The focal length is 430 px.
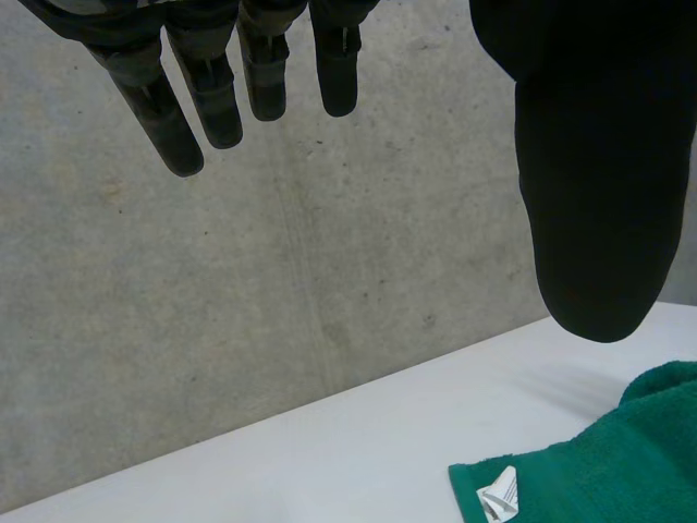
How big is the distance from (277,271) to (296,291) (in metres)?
0.047

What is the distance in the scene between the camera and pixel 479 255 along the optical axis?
832 millimetres

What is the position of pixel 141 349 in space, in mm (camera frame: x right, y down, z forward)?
(-314, 127, 641)

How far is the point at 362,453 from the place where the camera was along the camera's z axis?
531 millimetres

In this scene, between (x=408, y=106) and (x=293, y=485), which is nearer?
(x=293, y=485)

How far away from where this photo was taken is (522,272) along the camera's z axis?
2.847 ft

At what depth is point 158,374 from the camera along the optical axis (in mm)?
651

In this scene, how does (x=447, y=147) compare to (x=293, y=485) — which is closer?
(x=293, y=485)

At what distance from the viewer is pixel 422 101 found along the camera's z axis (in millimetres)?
775

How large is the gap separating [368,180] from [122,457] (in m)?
0.587

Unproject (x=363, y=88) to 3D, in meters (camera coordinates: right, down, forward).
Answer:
(0.024, -0.305, 0.736)

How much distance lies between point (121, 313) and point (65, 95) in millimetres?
317

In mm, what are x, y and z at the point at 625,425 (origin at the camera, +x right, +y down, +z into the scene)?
(244, 142, 374)

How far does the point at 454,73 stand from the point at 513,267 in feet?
1.287

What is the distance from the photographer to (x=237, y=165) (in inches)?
26.56

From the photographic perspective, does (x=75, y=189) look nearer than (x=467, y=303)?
Yes

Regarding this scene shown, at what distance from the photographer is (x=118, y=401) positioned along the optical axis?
634 mm

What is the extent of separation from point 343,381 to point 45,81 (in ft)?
2.086

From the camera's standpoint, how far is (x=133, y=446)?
0.643m

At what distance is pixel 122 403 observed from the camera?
0.636 m

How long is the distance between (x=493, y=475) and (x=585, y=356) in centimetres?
33.3
